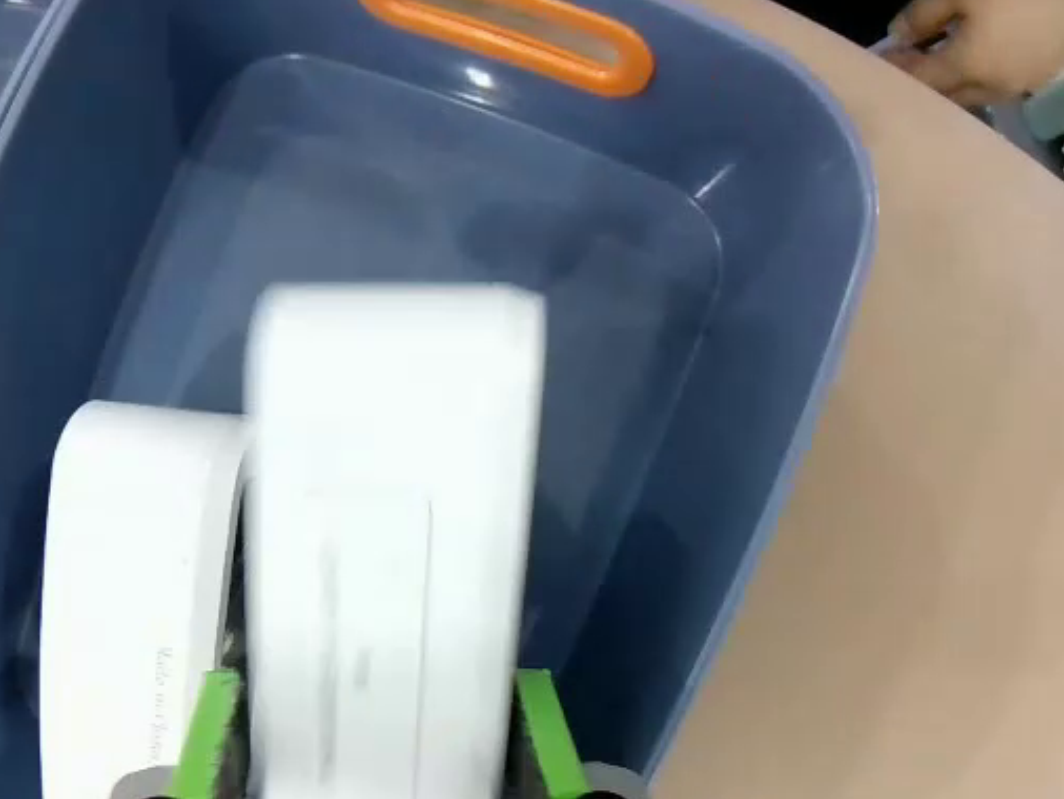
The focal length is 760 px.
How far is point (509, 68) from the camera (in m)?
0.195
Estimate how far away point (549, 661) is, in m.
0.234
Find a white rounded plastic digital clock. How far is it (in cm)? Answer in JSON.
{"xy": [390, 675], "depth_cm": 15.6}
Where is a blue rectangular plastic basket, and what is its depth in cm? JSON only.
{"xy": [779, 381], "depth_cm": 15.5}
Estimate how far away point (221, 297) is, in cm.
23.1
